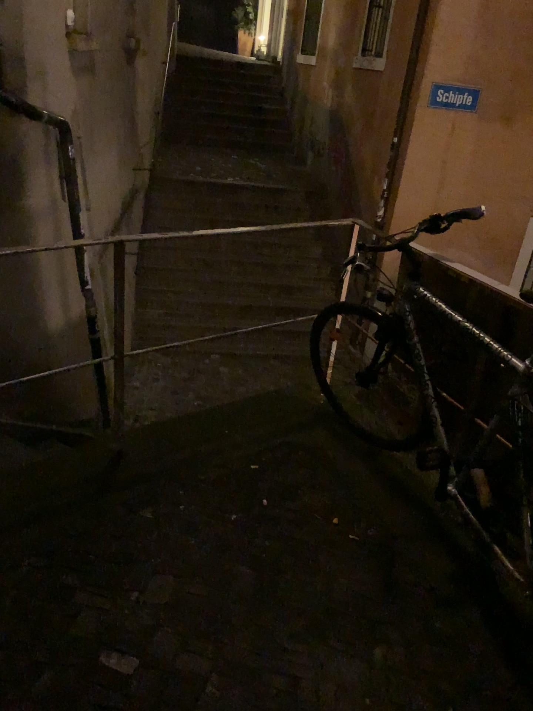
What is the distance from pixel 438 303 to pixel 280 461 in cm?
91

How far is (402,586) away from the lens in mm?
1915

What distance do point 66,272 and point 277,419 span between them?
2.01m

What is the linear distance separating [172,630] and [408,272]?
5.01ft

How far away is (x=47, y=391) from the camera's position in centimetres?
412

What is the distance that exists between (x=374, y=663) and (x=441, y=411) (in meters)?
0.97

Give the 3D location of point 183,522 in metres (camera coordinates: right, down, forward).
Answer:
(-0.29, 0.62, 2.08)

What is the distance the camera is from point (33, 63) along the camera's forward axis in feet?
10.4

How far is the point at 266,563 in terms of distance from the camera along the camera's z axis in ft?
6.35

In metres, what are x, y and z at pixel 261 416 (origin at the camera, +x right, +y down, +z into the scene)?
(-0.02, 0.32, 2.76)

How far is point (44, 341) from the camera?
3.77m

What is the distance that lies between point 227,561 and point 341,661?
473 millimetres

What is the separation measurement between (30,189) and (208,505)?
87.2 inches

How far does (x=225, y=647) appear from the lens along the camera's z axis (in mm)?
1645

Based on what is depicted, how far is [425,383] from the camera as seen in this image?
2.28 m

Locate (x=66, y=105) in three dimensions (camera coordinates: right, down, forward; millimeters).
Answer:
(-1302, -1585, 3854)

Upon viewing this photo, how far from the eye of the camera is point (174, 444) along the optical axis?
2.50 metres

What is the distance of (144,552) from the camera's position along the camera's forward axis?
1931 mm
